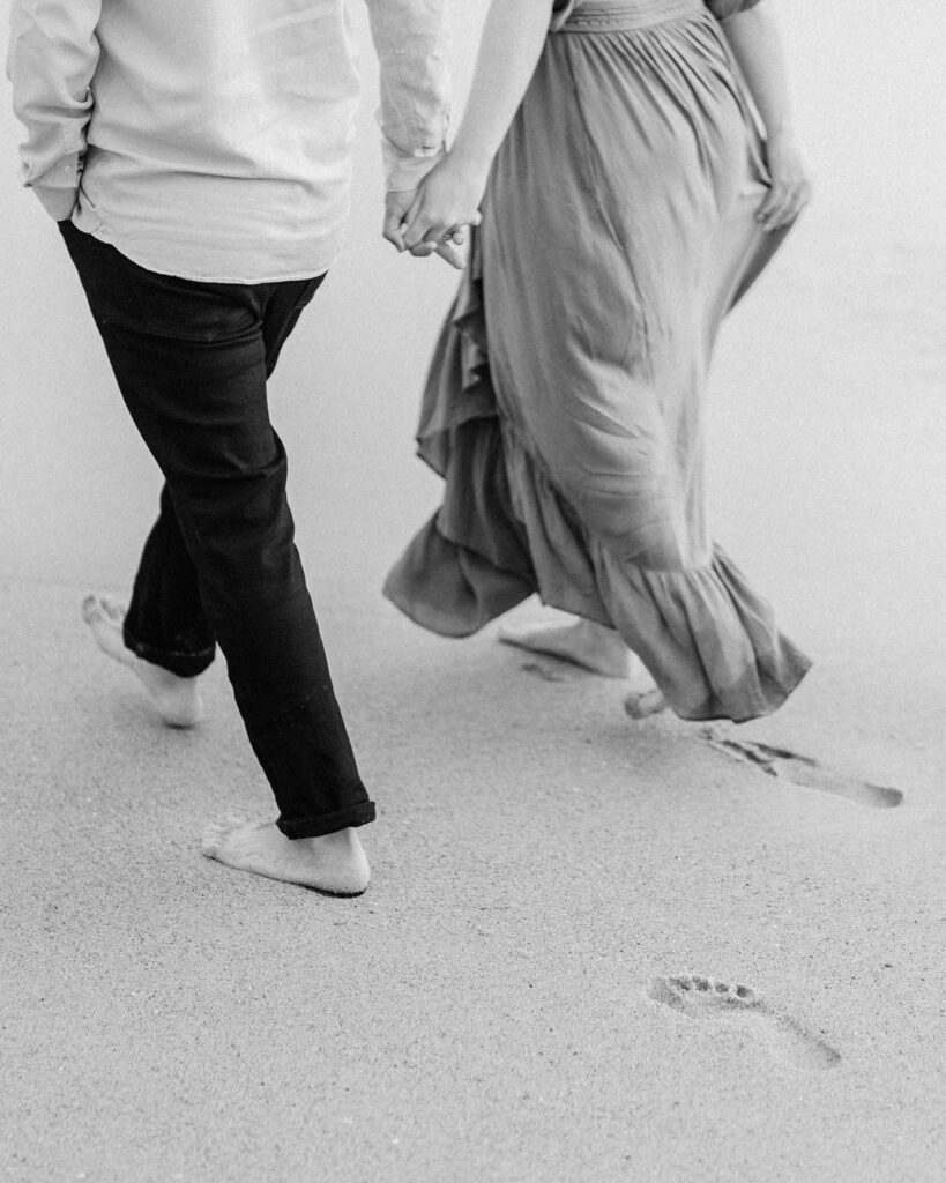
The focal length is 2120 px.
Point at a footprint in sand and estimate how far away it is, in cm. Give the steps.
Location: (805, 772)
Endpoints: (704, 736), (900, 802)
Size in the image = sqrt((900 - 704)**2 + (802 - 736)**2) = 207 px
Actual size ~ 30.9 cm
Depth = focal length * actual size / size in the image = 2120 * 30.9 / 207 = 316.5 cm
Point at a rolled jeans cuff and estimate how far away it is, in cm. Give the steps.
Location: (329, 821)
Endpoints: (282, 831), (374, 811)
Size in the image = sqrt((374 - 282)**2 + (831 - 811)**2) = 94 px
Actual size ~ 11.8 cm
Depth = focal length * actual size / size in the image = 2120 * 11.8 / 94 = 266.1 cm
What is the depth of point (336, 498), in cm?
391.2
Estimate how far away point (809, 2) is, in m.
3.62
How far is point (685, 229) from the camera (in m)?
2.94
